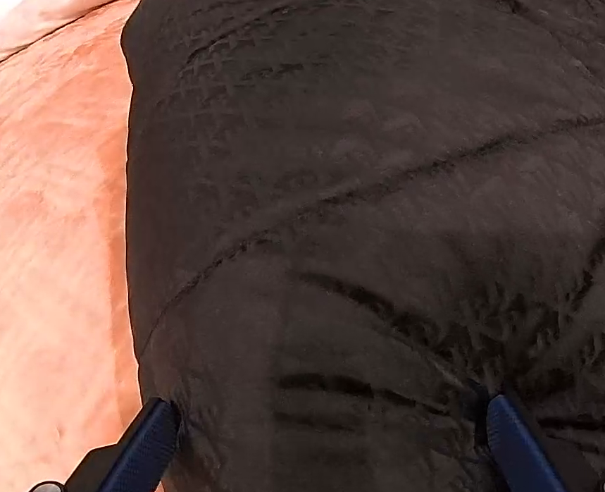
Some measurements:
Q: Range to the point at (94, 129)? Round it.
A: about 40 cm
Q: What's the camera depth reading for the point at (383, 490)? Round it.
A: about 9 cm
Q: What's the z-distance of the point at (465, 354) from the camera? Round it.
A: about 10 cm
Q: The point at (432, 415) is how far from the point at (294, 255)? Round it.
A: about 5 cm
